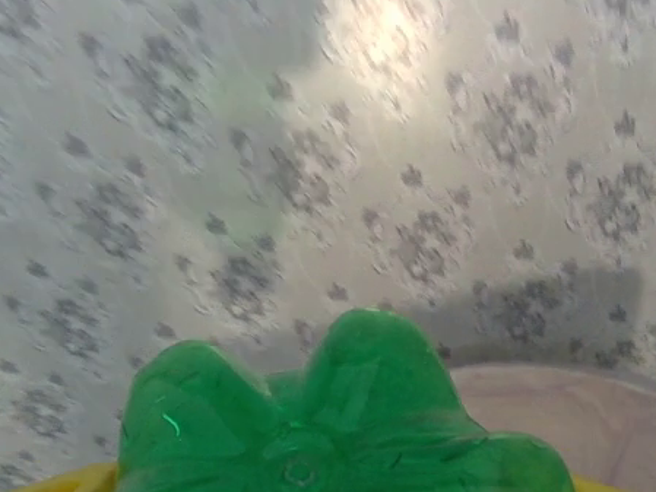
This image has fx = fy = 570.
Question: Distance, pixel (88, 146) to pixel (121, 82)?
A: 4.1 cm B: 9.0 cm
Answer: A

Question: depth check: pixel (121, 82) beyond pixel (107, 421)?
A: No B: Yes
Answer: A

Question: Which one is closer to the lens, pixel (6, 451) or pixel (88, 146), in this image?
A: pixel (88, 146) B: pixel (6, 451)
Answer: A

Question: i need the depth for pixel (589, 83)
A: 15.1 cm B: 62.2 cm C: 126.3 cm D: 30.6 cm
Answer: D

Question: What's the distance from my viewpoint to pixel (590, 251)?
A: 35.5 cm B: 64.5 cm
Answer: A

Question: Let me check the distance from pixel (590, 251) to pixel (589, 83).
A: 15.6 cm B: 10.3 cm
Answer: B

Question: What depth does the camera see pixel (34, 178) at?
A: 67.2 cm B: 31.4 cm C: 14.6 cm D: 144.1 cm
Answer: B

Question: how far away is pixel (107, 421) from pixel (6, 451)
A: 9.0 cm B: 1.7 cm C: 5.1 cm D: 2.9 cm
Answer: A

